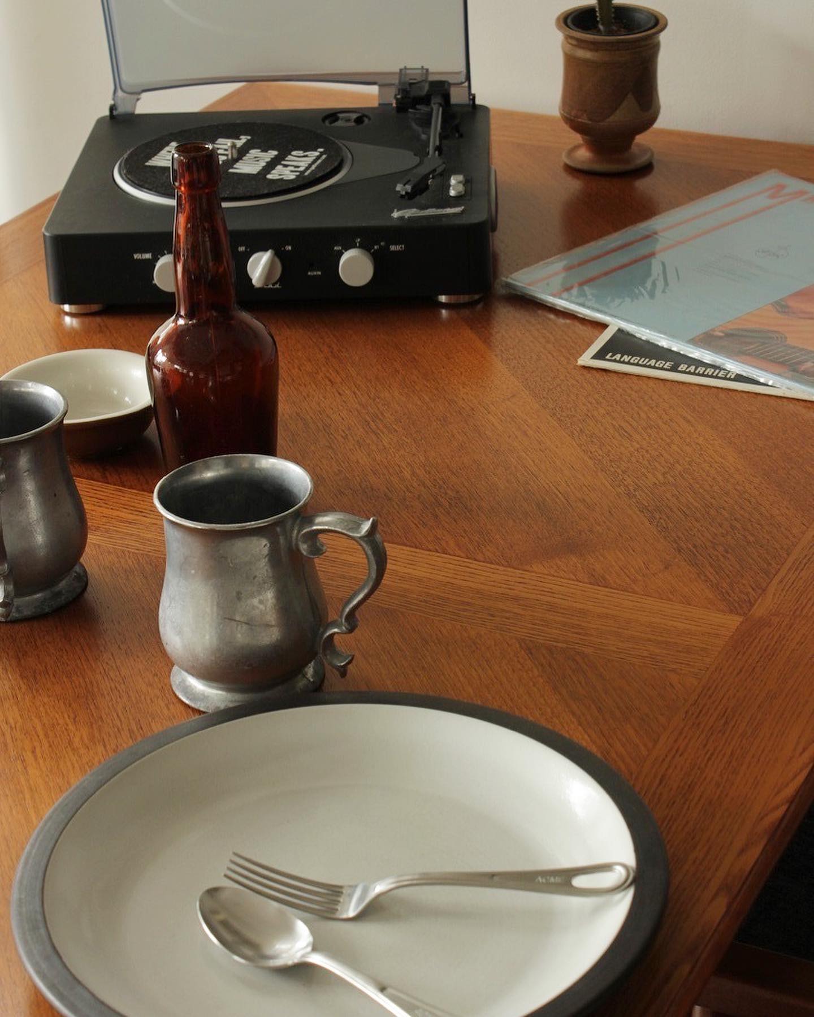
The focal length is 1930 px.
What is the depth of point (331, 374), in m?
1.406
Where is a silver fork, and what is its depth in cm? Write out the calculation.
Pixel: (367, 891)
Edge pixels: (227, 879), (633, 879)
Size in the image = 633 - 227 = 406 px
Actual size ≈ 20.1 cm
Distance from the camera = focal length · actual size / size in the image = 1930 · 20.1 / 406 = 95.5 cm
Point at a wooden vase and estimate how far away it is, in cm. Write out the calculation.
Pixel: (610, 87)
Edge pixels: (606, 171), (617, 4)
Size in the image = √((617 - 606)² + (171 - 4)²) = 167 px
Actual size ≈ 14.6 cm
Distance from the camera = focal length · actual size / size in the image = 1930 · 14.6 / 167 = 168.7 cm
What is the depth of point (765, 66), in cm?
189.2
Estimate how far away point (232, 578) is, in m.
1.028
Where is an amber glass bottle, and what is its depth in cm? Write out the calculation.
Pixel: (208, 334)
Edge pixels: (193, 142), (220, 454)
Size in the image = √((220 - 193)² + (454 - 142)²) = 313 px
Actual size ≈ 19.0 cm
Distance from the camera = focal length · actual size / size in the image = 1930 · 19.0 / 313 = 117.2 cm
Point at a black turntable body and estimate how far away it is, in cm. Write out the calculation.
Pixel: (285, 206)
Edge pixels: (50, 217), (493, 193)
Size in the image = √((493 - 50)² + (217 - 193)²) = 444 px
Actual size ≈ 33.9 cm
Distance from the camera = focal length · actual size / size in the image = 1930 · 33.9 / 444 = 147.4 cm
